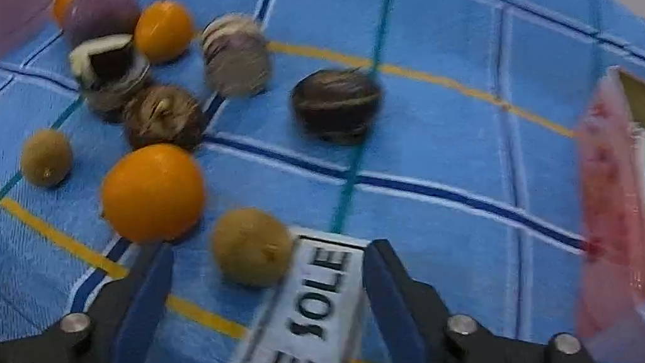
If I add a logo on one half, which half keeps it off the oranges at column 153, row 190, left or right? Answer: Right.
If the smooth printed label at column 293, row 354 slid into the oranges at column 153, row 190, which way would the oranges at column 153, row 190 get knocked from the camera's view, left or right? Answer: Left.
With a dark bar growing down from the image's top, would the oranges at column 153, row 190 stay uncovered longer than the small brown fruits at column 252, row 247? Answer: No.
